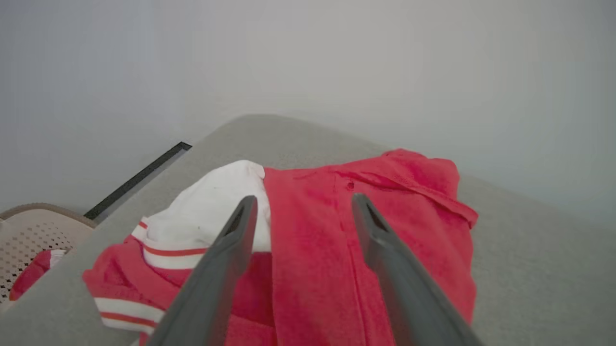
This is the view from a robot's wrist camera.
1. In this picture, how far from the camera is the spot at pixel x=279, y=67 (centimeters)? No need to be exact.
44 cm, roughly.
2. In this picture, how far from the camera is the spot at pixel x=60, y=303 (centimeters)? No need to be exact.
18 cm, roughly.
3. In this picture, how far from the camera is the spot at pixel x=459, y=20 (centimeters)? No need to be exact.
31 cm, roughly.
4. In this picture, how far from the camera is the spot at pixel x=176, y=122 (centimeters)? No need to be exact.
66 cm, roughly.
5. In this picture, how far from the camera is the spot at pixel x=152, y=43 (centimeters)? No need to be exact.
50 cm, roughly.
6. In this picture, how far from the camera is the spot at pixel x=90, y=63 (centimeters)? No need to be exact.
41 cm, roughly.
